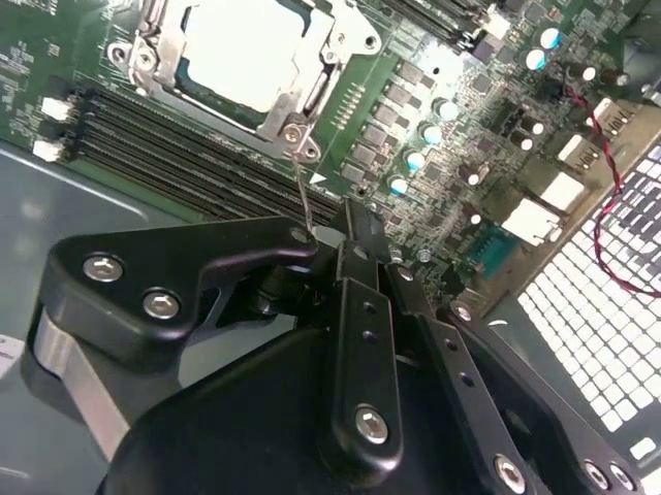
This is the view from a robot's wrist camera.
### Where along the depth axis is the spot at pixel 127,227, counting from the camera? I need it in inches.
About 7.9 inches

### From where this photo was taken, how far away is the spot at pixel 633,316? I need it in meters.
About 0.144 meters

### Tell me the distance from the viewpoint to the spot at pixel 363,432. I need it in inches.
About 2.4 inches

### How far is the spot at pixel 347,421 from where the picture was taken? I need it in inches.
About 2.4 inches

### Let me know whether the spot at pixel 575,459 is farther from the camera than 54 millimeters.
Yes

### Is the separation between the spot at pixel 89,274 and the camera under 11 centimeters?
Yes

